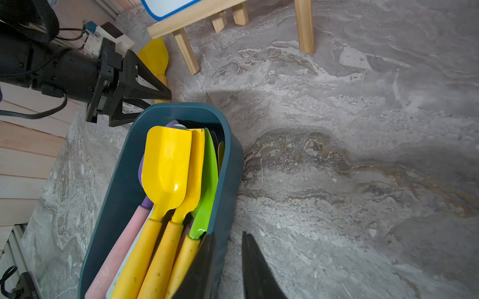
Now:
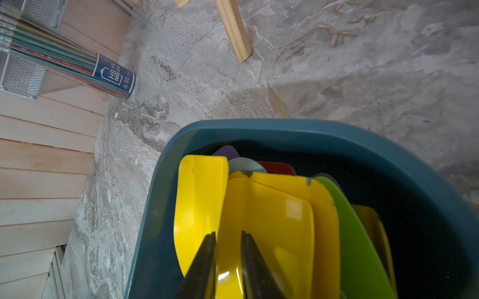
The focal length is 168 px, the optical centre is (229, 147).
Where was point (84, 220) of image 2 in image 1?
[53, 194]
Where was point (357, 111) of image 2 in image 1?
[242, 107]
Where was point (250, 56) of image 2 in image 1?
[198, 72]
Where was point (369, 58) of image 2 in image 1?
[250, 82]
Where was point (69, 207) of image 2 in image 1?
[34, 187]
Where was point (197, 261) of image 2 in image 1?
on the gripper
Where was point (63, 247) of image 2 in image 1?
[22, 225]
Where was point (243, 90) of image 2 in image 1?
[192, 92]
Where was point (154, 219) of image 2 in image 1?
[126, 161]
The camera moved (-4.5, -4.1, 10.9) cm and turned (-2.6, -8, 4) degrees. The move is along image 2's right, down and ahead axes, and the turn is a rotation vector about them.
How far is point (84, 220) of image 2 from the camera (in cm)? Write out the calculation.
In image 1: (53, 194)
Lens distortion: small
With the camera's turn undone = (53, 194) rotated by (2.6, 8, -4) degrees = (101, 191)
Disparity in y = 191 − 220 = -29 px
Pixels from centre = 191 − 147 = 44 px
Depth = (focal length × move down − pixels from centre × move ahead) / disparity = (168 × (-4.1) − 44 × 10.9) / (-29) = (-688.8 − 479.6) / (-29) = -1168.4 / (-29) = 40.3 cm
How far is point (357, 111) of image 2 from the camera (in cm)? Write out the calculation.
In image 1: (242, 107)
Lens distortion: small
With the camera's turn undone = (242, 107) rotated by (2.6, 8, -4) degrees = (263, 96)
Disparity in x = 263 − 357 = -94 px
Pixels from centre = 263 − 229 = 34 px
Depth = (focal length × move right − pixels from centre × move ahead) / disparity = (168 × (-4.5) − 34 × 10.9) / (-94) = (-756 − 370.6) / (-94) = -1126.6 / (-94) = 12.0 cm
